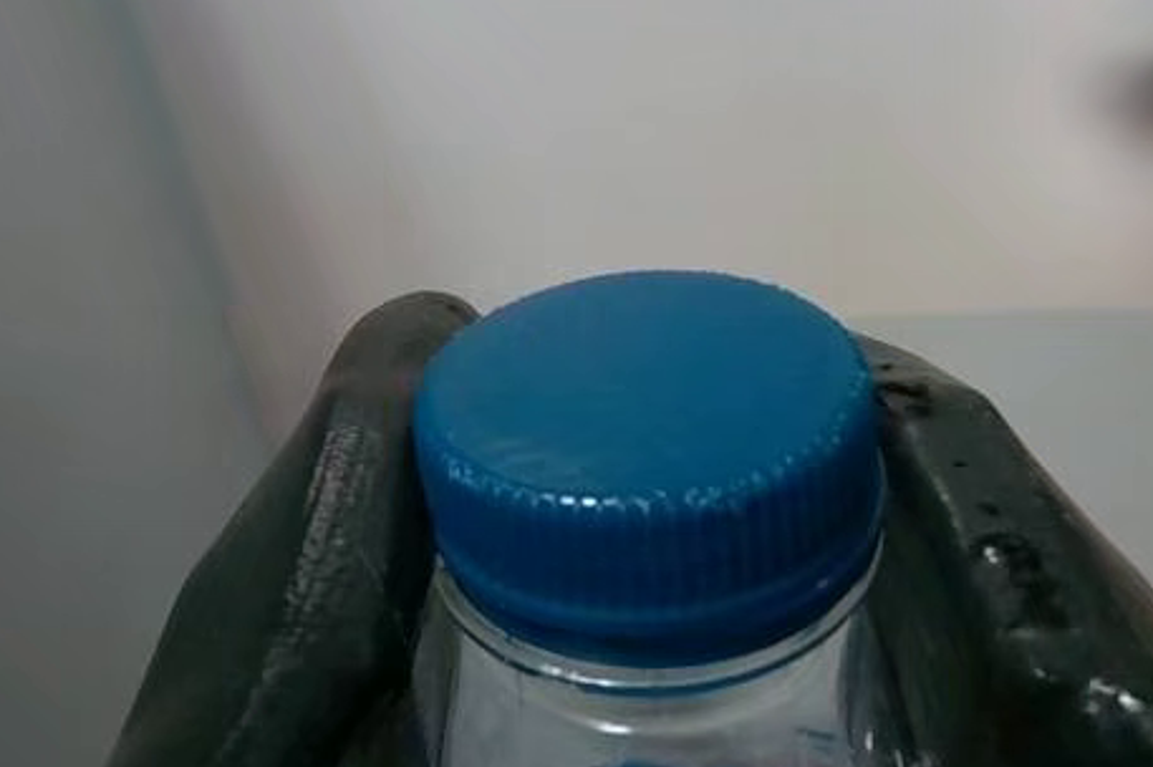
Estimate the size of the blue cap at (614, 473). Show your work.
True size ~ 2.9 cm
Opposite edges: (427, 497), (873, 441)
Size in the image = sqrt((873 - 427)**2 + (497 - 441)**2) = 450 px
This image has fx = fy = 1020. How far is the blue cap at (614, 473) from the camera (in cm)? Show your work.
Depth = focal length * true size / size in the image = 1020 * 2.9 / 450 = 6.6 cm
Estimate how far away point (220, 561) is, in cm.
6.5
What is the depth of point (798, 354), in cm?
7.2
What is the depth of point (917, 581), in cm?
6.7
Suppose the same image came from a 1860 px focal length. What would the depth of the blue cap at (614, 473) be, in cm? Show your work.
Depth = focal length * true size / size in the image = 1860 * 2.9 / 450 = 12.0 cm
